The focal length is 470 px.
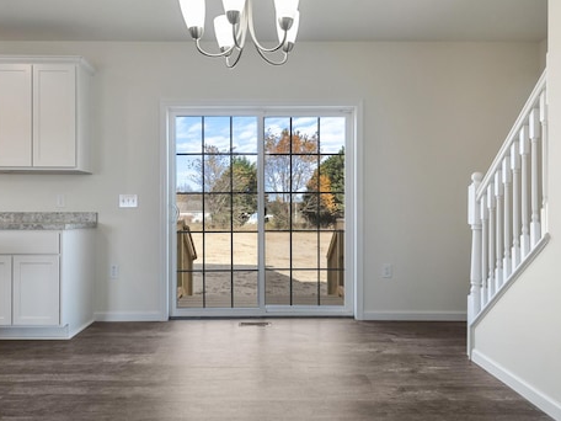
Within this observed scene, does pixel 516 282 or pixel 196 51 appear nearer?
pixel 516 282

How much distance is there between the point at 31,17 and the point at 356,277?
348cm

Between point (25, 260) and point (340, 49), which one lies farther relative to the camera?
point (340, 49)

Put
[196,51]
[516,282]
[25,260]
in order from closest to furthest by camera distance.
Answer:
[516,282]
[25,260]
[196,51]

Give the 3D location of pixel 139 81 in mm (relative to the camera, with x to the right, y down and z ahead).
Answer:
(-1274, -1162, 4137)

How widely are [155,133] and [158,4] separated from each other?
1.16m

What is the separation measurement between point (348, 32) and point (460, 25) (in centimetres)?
90

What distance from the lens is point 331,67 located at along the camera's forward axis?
4.23 m

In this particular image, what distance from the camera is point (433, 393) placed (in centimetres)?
259

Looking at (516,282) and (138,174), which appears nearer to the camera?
(516,282)

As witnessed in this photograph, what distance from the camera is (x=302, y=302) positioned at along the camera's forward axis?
14.5 ft

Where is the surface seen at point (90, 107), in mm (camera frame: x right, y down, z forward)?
(-1706, -922, 4091)

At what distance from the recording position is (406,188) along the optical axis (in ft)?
14.0

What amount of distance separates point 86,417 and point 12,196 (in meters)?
2.58

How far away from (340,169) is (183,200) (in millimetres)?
1490

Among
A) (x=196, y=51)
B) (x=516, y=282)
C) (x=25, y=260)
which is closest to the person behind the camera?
(x=516, y=282)

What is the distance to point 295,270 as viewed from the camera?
440 centimetres

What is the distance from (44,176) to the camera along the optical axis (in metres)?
4.06

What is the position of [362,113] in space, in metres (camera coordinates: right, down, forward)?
(0.73, -0.87, 4.23)

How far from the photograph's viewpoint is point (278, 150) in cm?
436

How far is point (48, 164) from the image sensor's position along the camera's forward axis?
377 centimetres

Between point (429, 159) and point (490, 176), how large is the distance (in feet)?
4.43

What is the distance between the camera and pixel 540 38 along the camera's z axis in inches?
165
